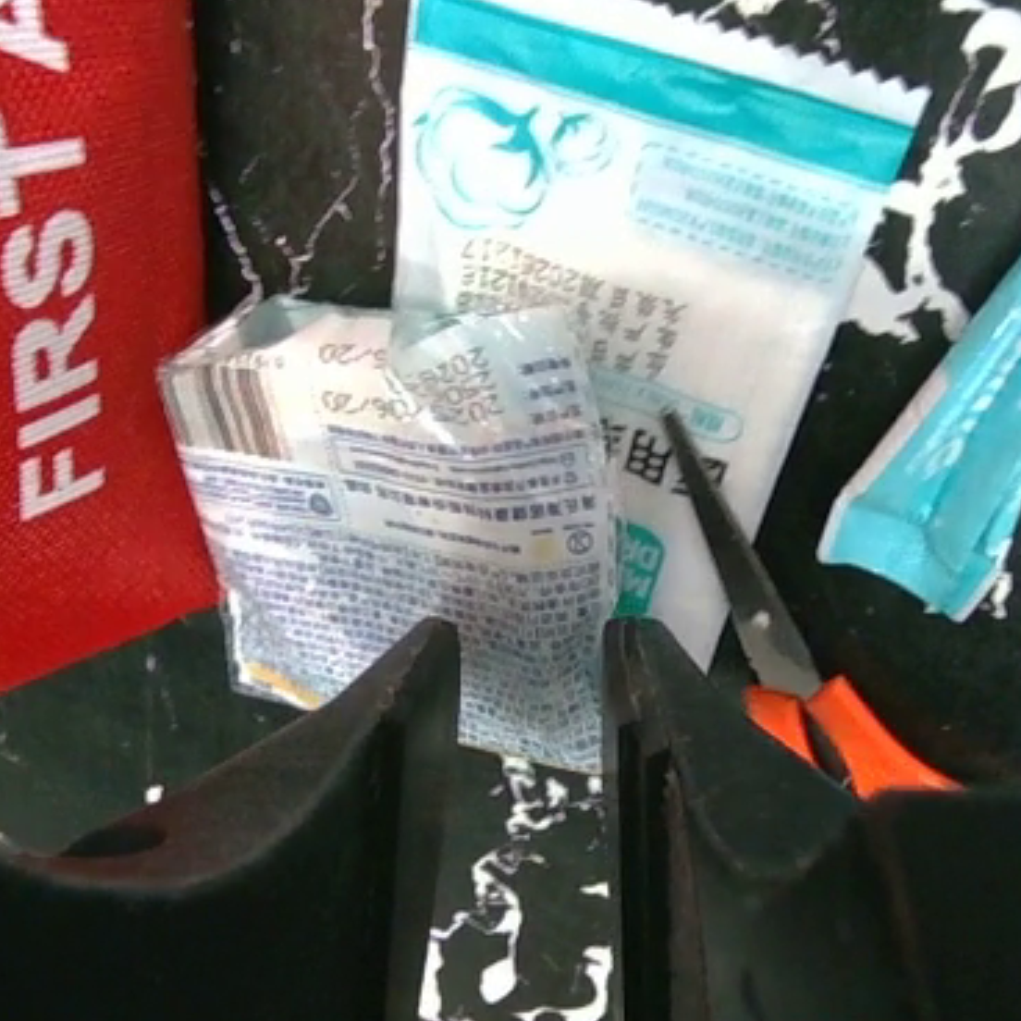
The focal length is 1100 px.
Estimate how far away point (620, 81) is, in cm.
12.6
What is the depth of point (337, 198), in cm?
14.7
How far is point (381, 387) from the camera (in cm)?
13.1
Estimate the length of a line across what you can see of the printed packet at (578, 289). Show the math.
Real size ≈ 5.8 cm
Opposite edges: (400, 221), (815, 379)
Size in pixels = √((815 − 400)² + (379 − 221)²) = 444 px
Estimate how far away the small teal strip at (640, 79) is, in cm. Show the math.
Real size ≈ 6.0 cm
Opposite edges: (418, 12), (904, 159)
Size in pixels = √((904 − 418)² + (159 − 12)²) = 508 px
Depth = focal length × real size / size in pixels = 1100 × 6.0 / 508 = 13.0 cm
